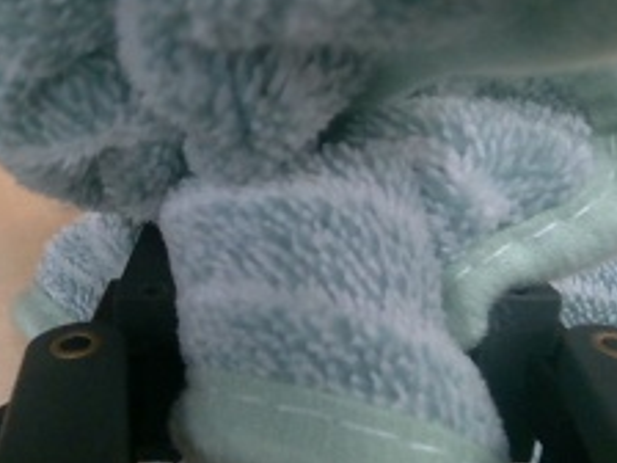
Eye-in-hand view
[request] What's the distance between the surface at (326, 428) and the surface at (304, 423)? [inches]
[reply] 0.1 inches
[request] What's the distance between the surface at (323, 213) and the surface at (588, 445)? [inches]
[reply] 1.4 inches
[request] What's the distance between the surface at (431, 175) and the surface at (246, 315)? [inches]
[reply] 1.2 inches
[request] Is the gap between the camera and the surface at (431, 175) smaller than 5.9 inches? Reply YES or NO.
[reply] YES
[request] Give me the depth of the surface at (588, 445). [inches]
[reply] 2.5 inches
[request] In this picture, how far from the camera is the surface at (326, 428)? [inches]
[reply] 2.5 inches
[request] Tell me the distance from the viewpoint to the surface at (246, 315). [inches]
[reply] 2.7 inches
[request] Where along the depth axis is the surface at (304, 423), counting from the camera? [inches]
[reply] 2.5 inches
